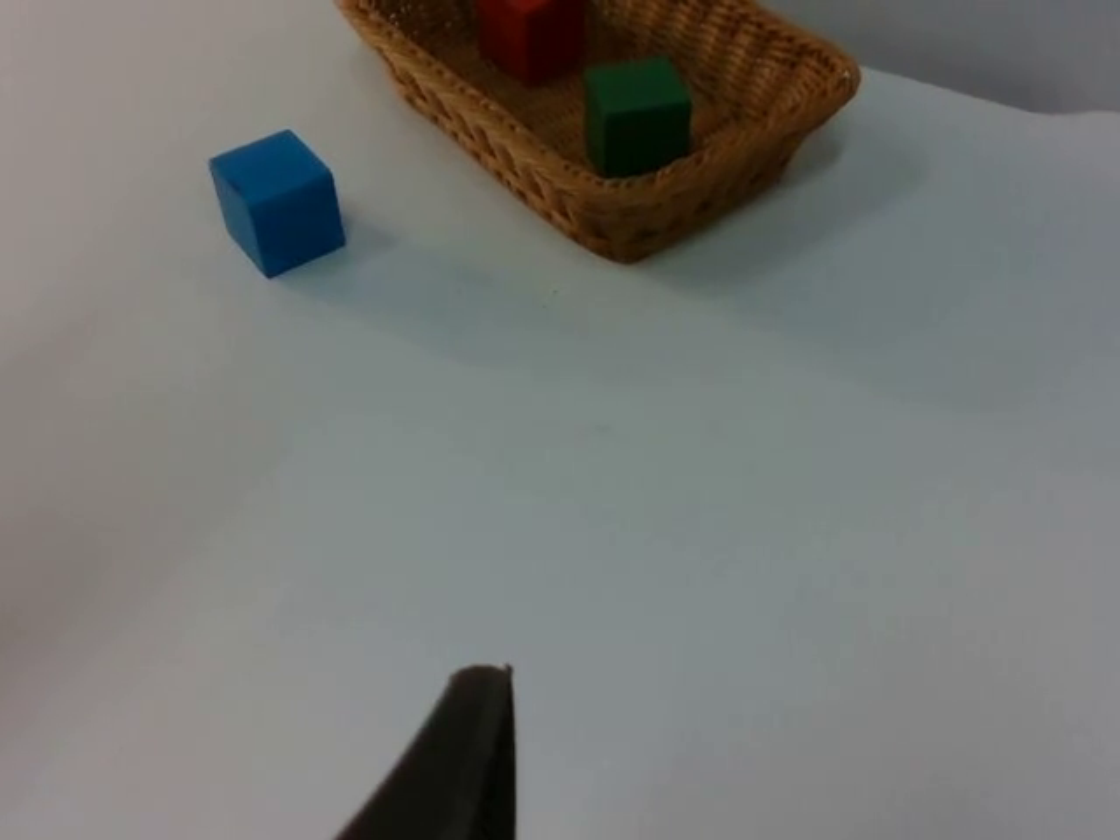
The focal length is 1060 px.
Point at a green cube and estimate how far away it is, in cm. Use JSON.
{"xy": [639, 104], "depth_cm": 57.9}
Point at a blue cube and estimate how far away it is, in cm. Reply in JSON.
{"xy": [277, 196], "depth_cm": 55.5}
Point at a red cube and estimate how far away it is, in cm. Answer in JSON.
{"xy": [531, 35], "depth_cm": 66.0}
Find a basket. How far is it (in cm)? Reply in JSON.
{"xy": [767, 83], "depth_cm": 63.9}
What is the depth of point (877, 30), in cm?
72.7
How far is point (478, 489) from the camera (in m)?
0.49
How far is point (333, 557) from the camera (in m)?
0.47
